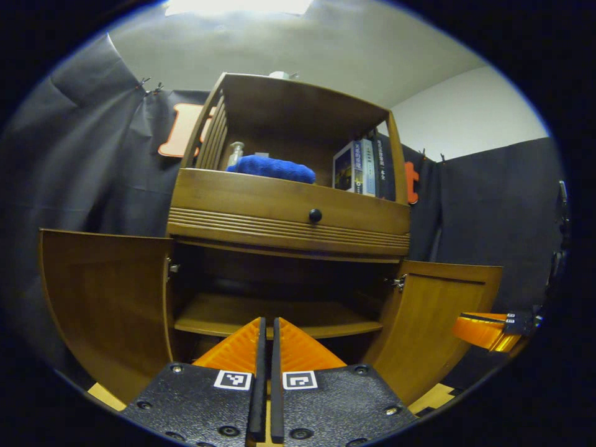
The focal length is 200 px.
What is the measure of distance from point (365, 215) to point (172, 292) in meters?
0.430

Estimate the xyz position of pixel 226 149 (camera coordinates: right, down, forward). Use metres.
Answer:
(-0.277, -0.339, 0.711)

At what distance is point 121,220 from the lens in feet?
1.574

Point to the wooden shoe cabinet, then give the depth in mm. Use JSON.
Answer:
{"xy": [249, 199], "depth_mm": 349}

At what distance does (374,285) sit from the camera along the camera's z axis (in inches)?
20.53

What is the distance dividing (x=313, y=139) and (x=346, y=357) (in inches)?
37.79

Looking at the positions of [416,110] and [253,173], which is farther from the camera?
[416,110]

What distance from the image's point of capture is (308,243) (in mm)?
365

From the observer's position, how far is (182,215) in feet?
1.007

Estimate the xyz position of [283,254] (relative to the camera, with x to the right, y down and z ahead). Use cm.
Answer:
(-2.6, 6.6, 36.0)

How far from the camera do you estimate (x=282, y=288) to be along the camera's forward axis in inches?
26.57

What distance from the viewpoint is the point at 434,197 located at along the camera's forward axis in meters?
1.066

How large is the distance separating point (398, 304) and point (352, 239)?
0.762 ft

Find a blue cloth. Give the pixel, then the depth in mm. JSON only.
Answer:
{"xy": [274, 167], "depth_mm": 397}

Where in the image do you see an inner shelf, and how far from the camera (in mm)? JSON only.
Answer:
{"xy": [224, 314], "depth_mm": 422}

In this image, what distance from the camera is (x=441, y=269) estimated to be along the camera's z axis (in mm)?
309

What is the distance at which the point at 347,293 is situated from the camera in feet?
2.131

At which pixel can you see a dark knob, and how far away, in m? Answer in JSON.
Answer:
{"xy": [315, 215], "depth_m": 0.364}

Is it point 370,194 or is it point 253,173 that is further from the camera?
point 370,194

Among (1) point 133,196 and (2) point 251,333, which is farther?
(1) point 133,196

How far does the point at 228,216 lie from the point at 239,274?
39.5 centimetres
